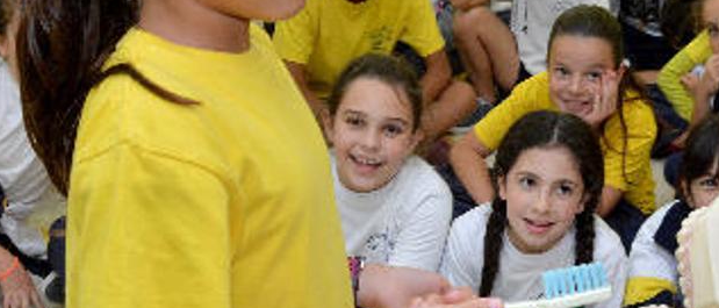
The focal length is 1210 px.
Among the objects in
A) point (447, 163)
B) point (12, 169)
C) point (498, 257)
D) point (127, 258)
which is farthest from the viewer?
point (447, 163)

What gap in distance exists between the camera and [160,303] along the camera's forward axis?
2.77ft

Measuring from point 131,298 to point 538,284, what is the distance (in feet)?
4.60

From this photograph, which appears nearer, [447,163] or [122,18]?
[122,18]

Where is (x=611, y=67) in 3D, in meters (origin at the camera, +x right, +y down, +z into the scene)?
(0.55, -0.19, 2.63)

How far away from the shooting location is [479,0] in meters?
3.55

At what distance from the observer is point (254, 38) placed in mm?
1068

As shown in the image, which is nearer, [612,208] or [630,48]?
[612,208]

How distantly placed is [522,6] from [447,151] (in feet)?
2.02

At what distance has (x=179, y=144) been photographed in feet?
2.81

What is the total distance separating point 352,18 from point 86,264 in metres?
2.38

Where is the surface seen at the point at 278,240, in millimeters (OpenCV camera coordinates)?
(-62, 66, 939)

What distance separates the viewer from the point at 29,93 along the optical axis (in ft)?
3.23

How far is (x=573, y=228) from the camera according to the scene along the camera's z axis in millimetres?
2163

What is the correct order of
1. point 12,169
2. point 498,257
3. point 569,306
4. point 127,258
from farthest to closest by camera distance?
point 12,169 > point 498,257 > point 569,306 > point 127,258

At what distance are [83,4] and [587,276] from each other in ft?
1.79

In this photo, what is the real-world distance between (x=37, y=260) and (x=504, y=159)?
42.2 inches

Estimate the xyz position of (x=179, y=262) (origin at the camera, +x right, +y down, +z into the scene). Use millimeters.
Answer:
(-123, 74, 846)

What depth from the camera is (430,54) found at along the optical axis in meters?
3.27

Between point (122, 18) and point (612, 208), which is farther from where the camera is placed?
point (612, 208)

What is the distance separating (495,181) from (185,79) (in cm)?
144

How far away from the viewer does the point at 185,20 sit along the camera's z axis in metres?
0.93

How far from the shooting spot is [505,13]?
3662 millimetres
